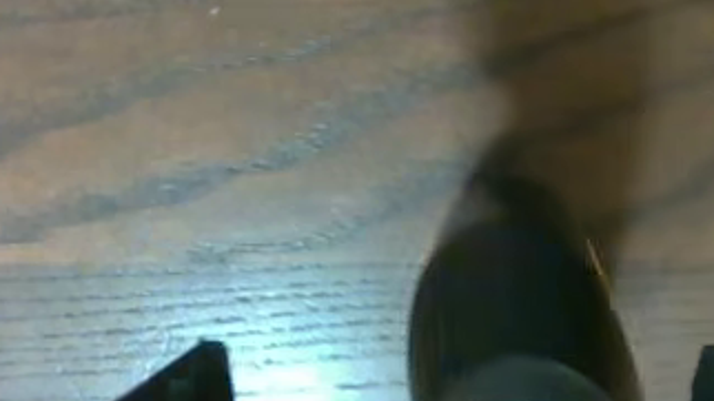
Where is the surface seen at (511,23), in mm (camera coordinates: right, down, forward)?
(35, -41, 160)

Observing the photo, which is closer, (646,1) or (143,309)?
(646,1)

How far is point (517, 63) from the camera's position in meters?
0.161

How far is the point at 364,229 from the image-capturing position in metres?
0.177

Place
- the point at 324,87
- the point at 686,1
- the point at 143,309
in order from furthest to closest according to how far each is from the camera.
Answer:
the point at 143,309 > the point at 324,87 > the point at 686,1

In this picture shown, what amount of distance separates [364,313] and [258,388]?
0.034 m

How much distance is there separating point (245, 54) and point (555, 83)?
74 millimetres

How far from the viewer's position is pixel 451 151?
16.9cm

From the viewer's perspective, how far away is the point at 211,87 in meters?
0.178

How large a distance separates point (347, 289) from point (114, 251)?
0.196 feet

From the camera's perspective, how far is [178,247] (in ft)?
0.618

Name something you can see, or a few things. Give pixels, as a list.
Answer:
- bottle [524,342]

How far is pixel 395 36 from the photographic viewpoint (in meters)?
0.166

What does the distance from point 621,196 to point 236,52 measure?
98mm

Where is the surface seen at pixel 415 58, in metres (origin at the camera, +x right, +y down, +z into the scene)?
(0.014, -0.033, 0.166)

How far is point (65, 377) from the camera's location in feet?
0.664

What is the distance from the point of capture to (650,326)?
16.7 centimetres

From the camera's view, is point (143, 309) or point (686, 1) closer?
point (686, 1)
